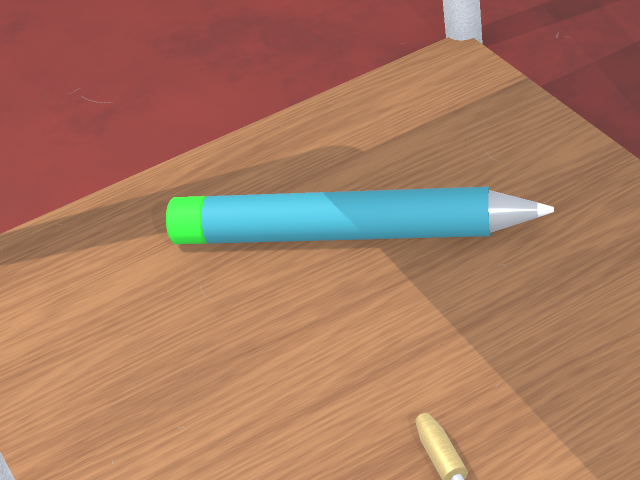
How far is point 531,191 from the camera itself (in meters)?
0.439

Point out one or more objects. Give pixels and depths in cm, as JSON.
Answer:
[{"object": "marker", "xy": [346, 215], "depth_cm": 42.2}]

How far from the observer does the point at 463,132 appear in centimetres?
47.2

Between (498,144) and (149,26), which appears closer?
(498,144)

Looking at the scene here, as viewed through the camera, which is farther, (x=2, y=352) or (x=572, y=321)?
(x=2, y=352)

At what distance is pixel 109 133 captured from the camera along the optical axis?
20.50 inches

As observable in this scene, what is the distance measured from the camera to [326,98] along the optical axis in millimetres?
504

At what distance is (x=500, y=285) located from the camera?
405 millimetres

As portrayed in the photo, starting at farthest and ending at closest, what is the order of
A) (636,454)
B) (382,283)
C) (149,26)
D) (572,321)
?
(149,26) > (382,283) > (572,321) > (636,454)

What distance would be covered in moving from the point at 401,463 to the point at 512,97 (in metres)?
0.189

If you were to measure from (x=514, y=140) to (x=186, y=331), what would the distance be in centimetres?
15.2

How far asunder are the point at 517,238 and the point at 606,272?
3.5 centimetres

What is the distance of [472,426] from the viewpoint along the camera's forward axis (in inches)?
14.25

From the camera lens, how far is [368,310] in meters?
0.406

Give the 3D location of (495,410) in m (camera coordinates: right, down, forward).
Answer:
(0.055, 0.053, 0.365)

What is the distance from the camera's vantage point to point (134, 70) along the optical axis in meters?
0.557

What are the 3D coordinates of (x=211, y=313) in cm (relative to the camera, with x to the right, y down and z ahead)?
(-3.9, 2.6, 41.6)

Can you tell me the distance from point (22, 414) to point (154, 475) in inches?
2.26
